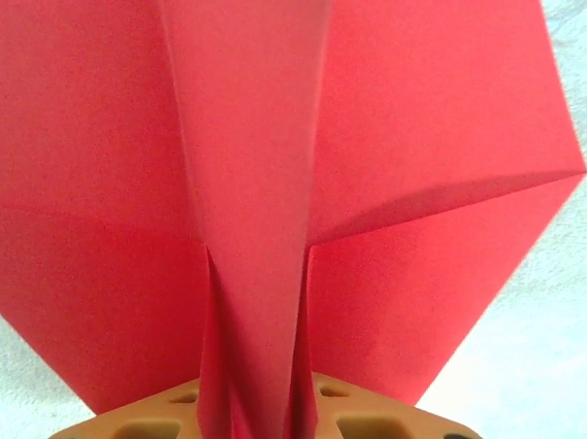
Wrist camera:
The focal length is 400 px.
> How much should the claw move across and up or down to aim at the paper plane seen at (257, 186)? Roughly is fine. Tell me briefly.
About 0 cm to the right and 5 cm up.
